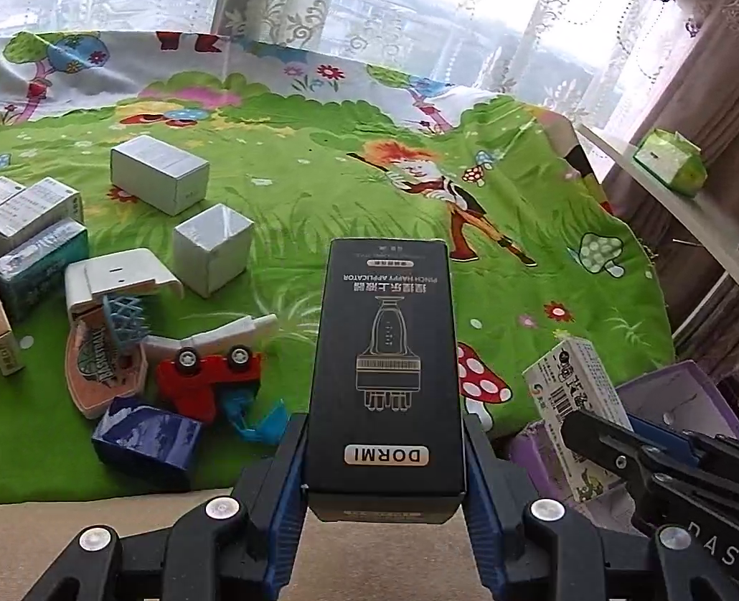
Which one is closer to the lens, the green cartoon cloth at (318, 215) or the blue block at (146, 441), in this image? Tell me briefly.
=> That would be the blue block.
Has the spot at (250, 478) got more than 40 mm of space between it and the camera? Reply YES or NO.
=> YES
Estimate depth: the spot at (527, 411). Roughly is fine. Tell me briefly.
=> Somewhere near 288 mm.
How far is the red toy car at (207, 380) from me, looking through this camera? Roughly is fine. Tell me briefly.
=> Close to 200 mm.
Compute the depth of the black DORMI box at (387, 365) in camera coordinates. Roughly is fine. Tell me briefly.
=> Close to 109 mm.
